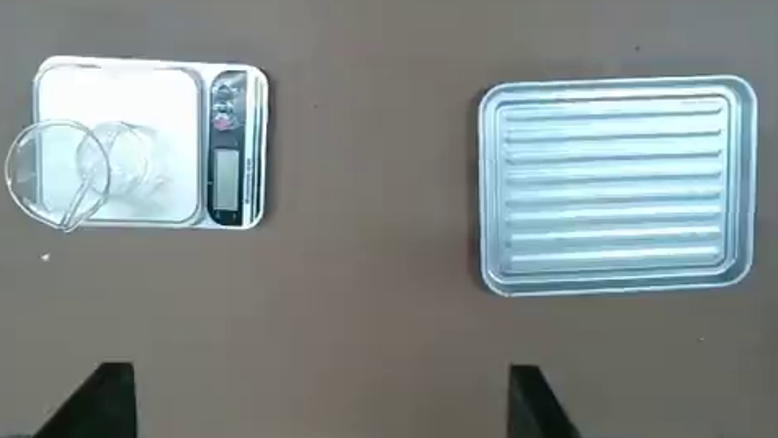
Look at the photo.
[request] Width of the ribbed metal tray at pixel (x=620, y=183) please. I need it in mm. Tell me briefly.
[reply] Close to 259 mm.
